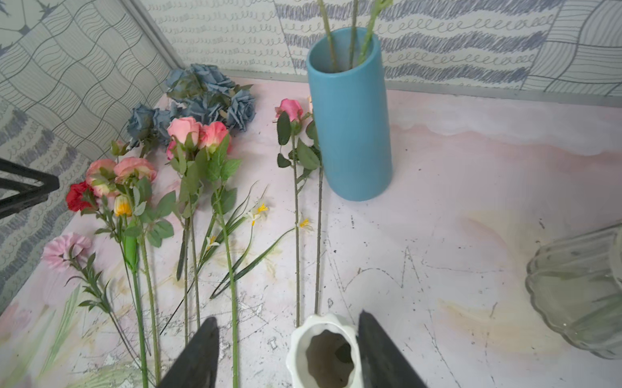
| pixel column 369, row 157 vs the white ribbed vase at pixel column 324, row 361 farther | pixel column 369, row 157 |
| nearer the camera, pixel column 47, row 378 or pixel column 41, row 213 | pixel column 47, row 378 |
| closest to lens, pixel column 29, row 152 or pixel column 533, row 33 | pixel column 533, row 33 |
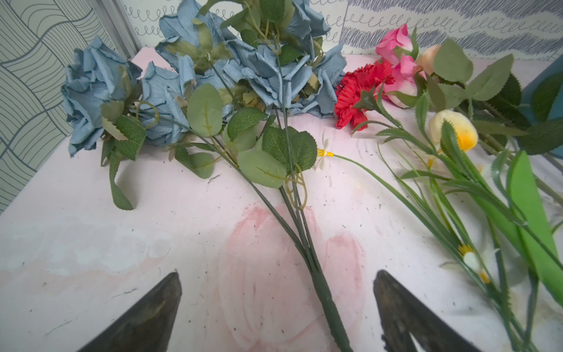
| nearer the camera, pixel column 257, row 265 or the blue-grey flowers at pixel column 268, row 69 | pixel column 257, row 265 |
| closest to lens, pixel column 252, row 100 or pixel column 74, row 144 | pixel column 74, row 144 |
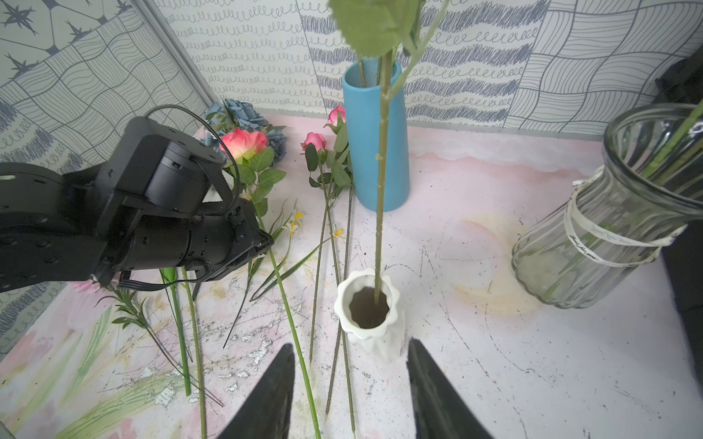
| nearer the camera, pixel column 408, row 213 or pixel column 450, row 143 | pixel column 408, row 213 |
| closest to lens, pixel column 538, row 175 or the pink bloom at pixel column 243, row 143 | the pink bloom at pixel column 243, row 143 |
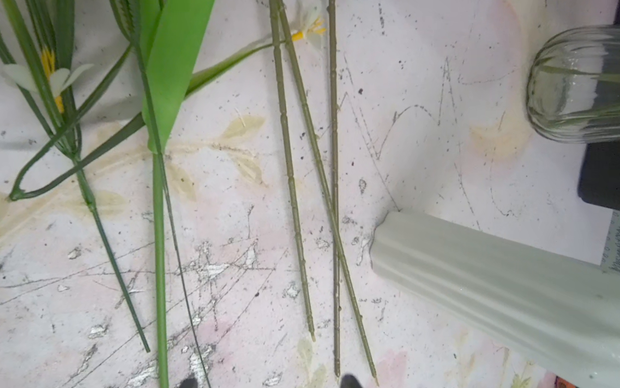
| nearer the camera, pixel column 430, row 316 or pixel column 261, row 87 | pixel column 261, row 87 |
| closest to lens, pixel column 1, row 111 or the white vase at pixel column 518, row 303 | pixel column 1, row 111 |
